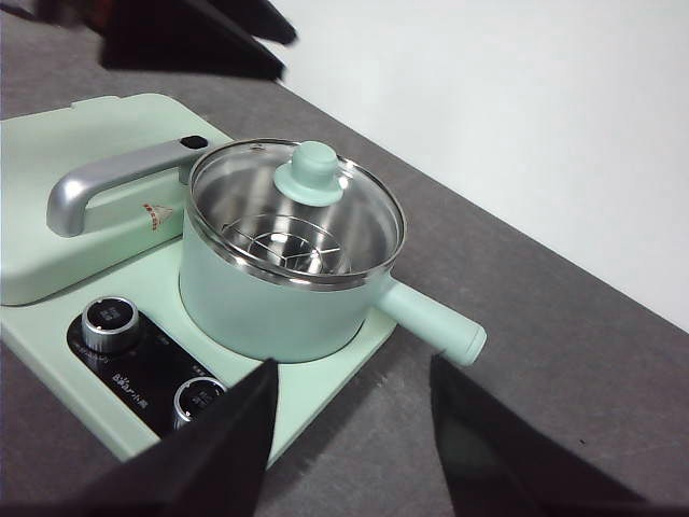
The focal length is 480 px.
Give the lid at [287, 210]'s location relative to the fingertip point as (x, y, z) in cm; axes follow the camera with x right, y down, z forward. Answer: (-5.5, -6.8, 27.8)
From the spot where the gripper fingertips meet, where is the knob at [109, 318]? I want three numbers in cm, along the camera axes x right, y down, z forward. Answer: (-15.6, 0.9, 18.7)
